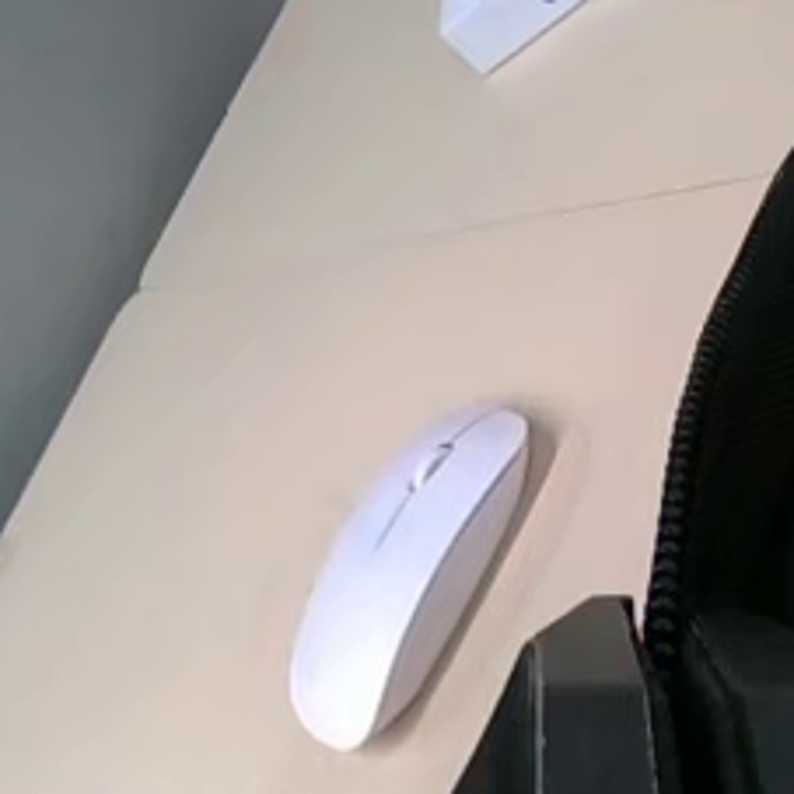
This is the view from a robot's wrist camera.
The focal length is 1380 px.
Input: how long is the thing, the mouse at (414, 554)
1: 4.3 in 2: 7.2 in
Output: 1
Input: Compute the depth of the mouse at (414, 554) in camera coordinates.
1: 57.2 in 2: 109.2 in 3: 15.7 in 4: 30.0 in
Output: 3
